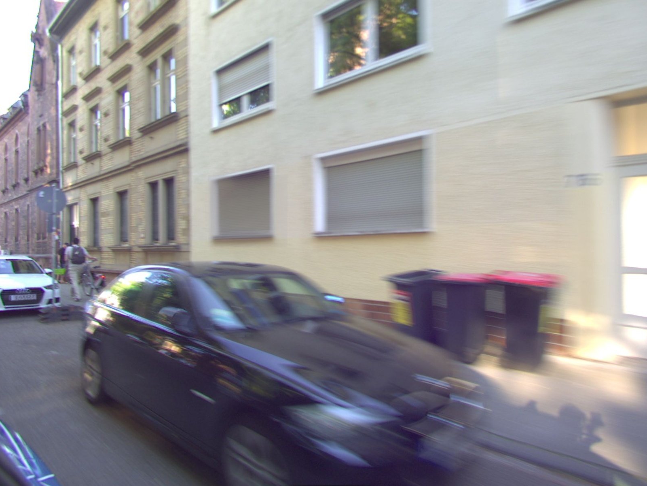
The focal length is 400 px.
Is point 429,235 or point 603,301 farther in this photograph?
point 429,235

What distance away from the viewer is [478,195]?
559 cm

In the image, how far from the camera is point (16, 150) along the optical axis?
26.1 metres

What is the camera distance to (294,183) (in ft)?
26.7

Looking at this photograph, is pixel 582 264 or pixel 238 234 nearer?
pixel 582 264

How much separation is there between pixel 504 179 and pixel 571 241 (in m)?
1.12

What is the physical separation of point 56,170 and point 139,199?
30.0 ft

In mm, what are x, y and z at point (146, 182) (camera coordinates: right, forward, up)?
(-5606, 12936, 1873)

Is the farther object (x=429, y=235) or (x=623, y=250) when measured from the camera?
(x=429, y=235)

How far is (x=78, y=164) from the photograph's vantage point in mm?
17732

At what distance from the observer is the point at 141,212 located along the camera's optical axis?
1310 cm

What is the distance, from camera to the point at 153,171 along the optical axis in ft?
41.1

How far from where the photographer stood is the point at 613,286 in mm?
4615

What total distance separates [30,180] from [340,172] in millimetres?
22462

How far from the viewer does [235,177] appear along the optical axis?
32.4 ft

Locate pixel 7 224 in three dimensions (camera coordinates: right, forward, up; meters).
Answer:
(-21.91, 28.58, 1.22)

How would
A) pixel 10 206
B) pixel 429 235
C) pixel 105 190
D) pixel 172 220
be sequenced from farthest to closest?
pixel 10 206 > pixel 105 190 > pixel 172 220 > pixel 429 235

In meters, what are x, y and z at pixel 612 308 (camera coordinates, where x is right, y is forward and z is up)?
(3.34, 4.59, -0.73)

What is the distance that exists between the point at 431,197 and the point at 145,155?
33.2 ft

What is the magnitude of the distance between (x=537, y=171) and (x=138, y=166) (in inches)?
476

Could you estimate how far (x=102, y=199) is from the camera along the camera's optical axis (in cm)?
1575

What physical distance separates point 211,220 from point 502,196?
7.15 metres

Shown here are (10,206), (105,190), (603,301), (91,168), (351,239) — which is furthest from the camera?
(10,206)
